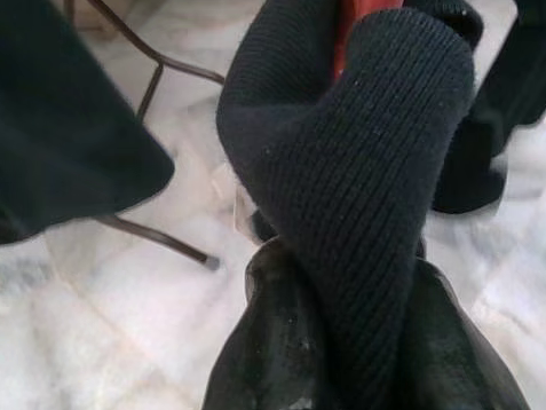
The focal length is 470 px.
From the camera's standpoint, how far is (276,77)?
9.4cm

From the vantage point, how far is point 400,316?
0.194ft

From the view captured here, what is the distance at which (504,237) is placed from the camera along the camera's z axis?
86.5 cm

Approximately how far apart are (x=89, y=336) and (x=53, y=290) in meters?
0.134

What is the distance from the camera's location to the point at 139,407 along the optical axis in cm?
76.8

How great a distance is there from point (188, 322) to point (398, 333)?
2.709 ft

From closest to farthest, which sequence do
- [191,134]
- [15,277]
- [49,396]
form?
[49,396] → [15,277] → [191,134]

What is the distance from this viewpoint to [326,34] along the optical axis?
0.098 m

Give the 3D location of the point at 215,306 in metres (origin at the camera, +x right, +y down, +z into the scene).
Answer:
(-0.103, 0.186, 0.854)

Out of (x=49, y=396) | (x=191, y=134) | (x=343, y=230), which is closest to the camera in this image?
(x=343, y=230)

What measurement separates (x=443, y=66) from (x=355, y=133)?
17mm

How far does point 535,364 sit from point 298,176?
0.832 meters

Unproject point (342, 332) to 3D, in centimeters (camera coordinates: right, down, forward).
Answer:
(0.9, 1.7, 5.9)

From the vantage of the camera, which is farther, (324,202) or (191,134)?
(191,134)

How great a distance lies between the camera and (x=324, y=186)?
60 millimetres

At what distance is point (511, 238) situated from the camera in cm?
86.1

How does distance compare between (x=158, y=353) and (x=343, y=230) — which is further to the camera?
(x=158, y=353)

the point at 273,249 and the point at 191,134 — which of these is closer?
the point at 273,249

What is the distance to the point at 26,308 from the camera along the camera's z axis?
901mm

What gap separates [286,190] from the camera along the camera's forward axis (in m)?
0.065

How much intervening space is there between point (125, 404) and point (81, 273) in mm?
283

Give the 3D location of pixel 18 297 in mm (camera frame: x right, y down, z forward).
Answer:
(-486, 178, 917)
